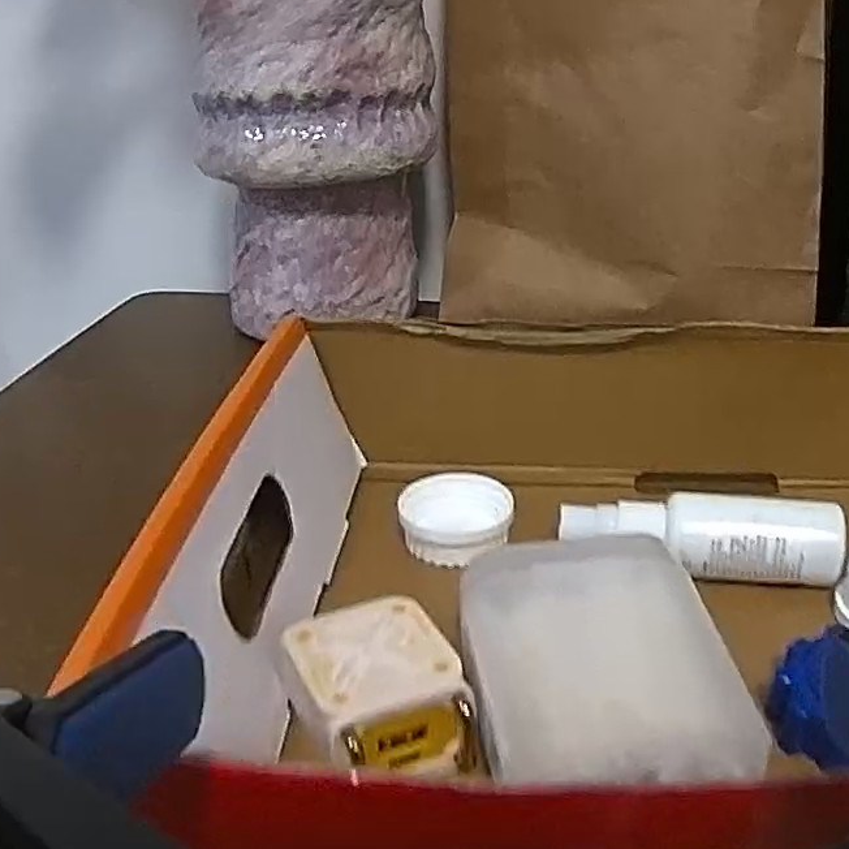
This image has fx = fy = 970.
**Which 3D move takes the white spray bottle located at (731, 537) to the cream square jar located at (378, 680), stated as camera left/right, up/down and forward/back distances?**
left by 4.2 inches / down by 1.0 inches / back by 3.2 inches

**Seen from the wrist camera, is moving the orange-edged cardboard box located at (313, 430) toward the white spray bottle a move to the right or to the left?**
right

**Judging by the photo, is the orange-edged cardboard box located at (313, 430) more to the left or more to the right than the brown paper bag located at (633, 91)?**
left

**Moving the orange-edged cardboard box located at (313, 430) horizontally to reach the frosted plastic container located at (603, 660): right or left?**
right

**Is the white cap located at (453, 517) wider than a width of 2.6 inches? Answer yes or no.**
no

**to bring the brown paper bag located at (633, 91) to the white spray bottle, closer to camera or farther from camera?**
closer

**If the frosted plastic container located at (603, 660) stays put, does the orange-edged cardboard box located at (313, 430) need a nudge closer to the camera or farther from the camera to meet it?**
closer

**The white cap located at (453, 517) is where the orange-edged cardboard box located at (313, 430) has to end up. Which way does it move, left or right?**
right

